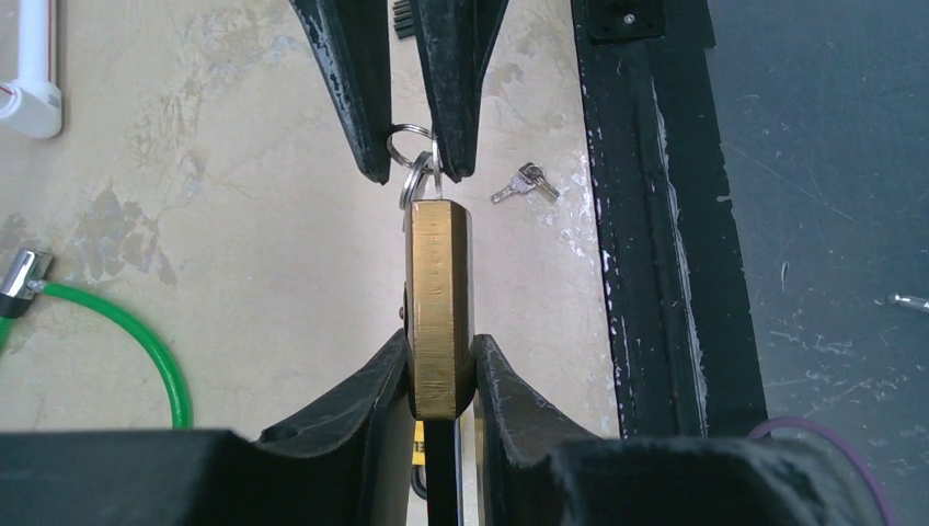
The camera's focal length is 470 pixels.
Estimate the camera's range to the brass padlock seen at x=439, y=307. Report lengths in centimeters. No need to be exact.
The brass padlock seen at x=439, y=307 sits about 10 cm away.
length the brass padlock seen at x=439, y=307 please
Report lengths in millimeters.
Somewhere around 44 mm.
